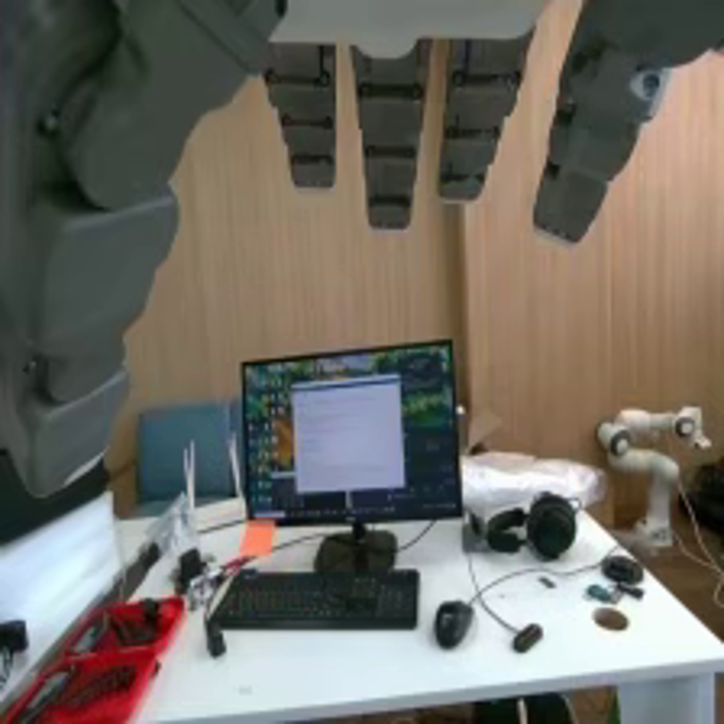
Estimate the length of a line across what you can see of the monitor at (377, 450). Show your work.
Real size: about 52.8 cm
Edges: (248, 457), (457, 446)
Apparent size = sqrt((457 - 248)^2 + (457 - 446)^2) = 209 px
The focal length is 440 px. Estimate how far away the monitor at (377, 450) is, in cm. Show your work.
Depth = focal length * real size / apparent size = 440 * 52.8 / 209 = 111.2 cm
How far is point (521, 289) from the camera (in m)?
2.570
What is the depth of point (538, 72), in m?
2.512
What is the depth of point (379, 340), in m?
2.779
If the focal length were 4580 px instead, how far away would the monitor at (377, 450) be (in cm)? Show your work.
Depth = focal length * real size / apparent size = 4580 * 52.8 / 209 = 1157.1 cm
